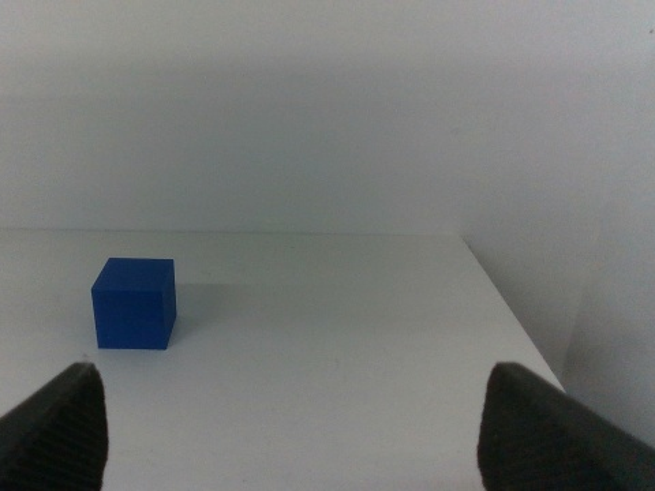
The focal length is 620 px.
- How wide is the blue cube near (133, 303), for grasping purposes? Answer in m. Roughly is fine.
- 0.06 m, roughly.
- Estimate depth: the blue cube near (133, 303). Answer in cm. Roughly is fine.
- Around 44 cm.
